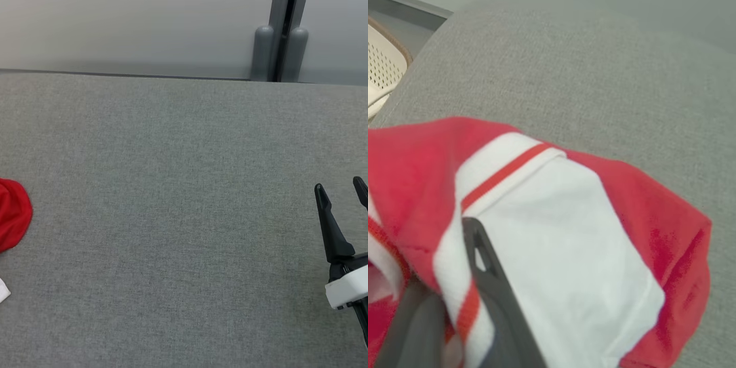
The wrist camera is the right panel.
Operator: Give the depth of the red-and-white garment near (573, 250) relative to the camera.
[A] 0.088 m
[B] 0.060 m
[C] 0.042 m
[D] 0.128 m
Robot: D
Operator: Next: the spot at pixel (695, 240) or the spot at pixel (678, 37), which is closer to the camera?
[A] the spot at pixel (678, 37)
[B] the spot at pixel (695, 240)
Robot: B
Operator: Can you tell if the spot at pixel (618, 57) is closer to the camera than the spot at pixel (405, 91)?
[A] No
[B] Yes
Robot: A
Operator: Would you say the spot at pixel (483, 90) sits under 0.64 m away from the camera?
[A] Yes
[B] No
Robot: A
Operator: When you look at this picture and think about how far things are from the camera, which would you say is nearer, the spot at pixel (708, 57) or the spot at pixel (470, 170)?
[A] the spot at pixel (470, 170)
[B] the spot at pixel (708, 57)
Robot: A
Operator: Report the point-to-point distance between the spot at pixel (405, 91) and the red-and-white garment near (573, 250).
[A] 0.206 m
[B] 0.391 m
Robot: A
